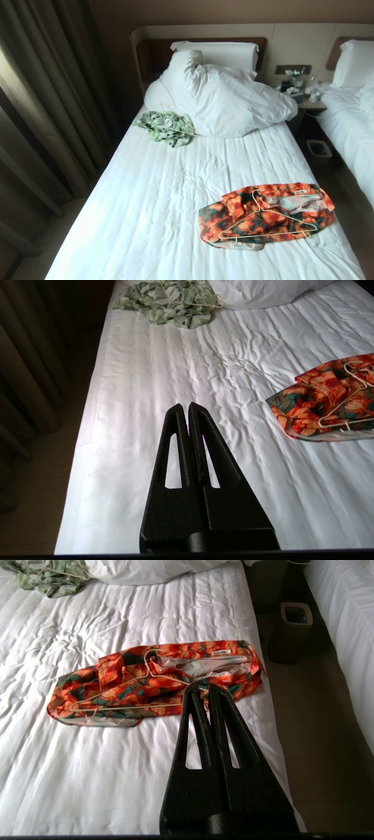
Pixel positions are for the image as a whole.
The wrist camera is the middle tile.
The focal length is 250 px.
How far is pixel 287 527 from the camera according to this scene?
532mm

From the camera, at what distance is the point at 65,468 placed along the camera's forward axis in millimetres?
1208

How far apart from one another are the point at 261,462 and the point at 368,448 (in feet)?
0.850

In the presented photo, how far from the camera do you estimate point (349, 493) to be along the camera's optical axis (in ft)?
1.892

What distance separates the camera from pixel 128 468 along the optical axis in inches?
24.57

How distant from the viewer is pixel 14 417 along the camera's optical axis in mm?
1038

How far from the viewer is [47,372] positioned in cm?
131.3

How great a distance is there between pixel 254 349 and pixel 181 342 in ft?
0.893

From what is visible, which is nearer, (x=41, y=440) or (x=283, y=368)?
(x=283, y=368)

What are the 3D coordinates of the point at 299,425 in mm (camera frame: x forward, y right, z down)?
(683, 291, 15)

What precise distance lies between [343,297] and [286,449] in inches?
33.66

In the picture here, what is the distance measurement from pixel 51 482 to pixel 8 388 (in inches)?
19.09

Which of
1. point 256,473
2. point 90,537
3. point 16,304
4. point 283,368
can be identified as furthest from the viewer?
point 16,304

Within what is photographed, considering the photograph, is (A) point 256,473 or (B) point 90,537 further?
(A) point 256,473

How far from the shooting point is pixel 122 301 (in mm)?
1128

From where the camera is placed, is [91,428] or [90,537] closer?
[90,537]

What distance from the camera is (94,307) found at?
1988mm

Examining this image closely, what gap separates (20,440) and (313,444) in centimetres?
122.0

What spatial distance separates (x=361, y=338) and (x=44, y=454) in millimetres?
1466

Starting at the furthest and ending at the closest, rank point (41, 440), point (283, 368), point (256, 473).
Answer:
point (41, 440) > point (283, 368) > point (256, 473)

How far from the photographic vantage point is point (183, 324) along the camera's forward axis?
41.51 inches

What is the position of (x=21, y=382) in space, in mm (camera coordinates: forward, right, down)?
(1011, -714, -162)

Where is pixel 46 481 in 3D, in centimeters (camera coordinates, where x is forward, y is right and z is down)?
(118.4, -70.3, 30.7)
